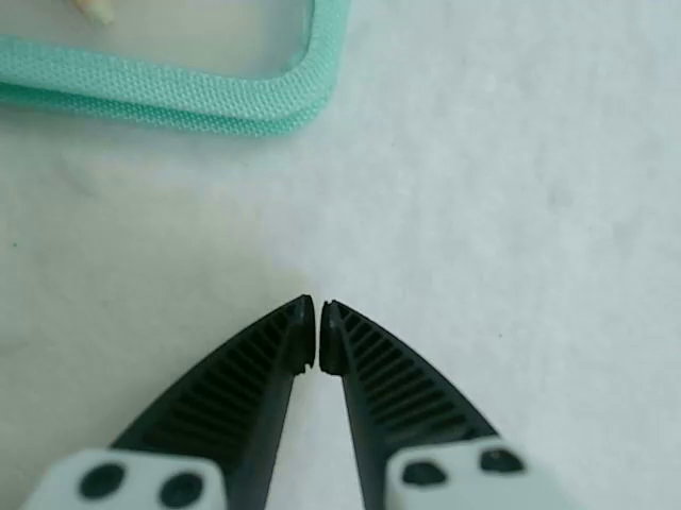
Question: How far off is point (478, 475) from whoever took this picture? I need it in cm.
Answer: approximately 7.3 cm

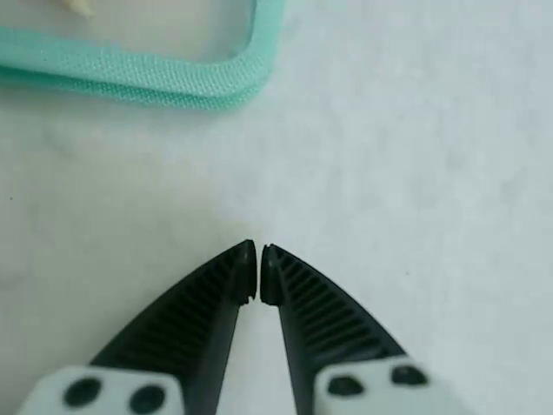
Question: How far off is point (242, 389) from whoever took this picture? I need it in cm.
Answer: approximately 16.3 cm

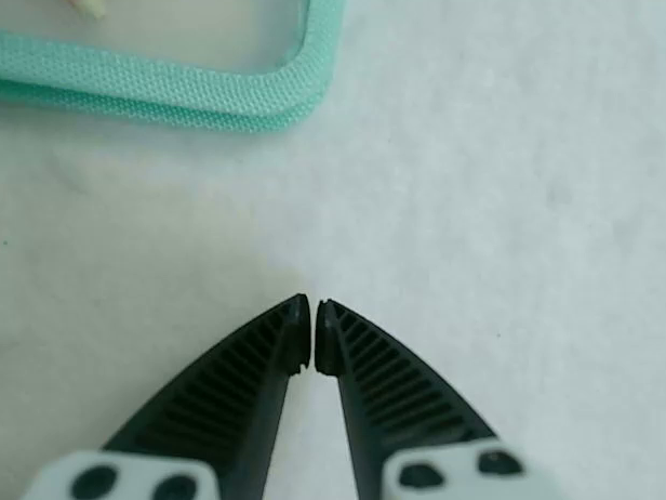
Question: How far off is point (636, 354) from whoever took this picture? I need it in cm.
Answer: approximately 18.7 cm

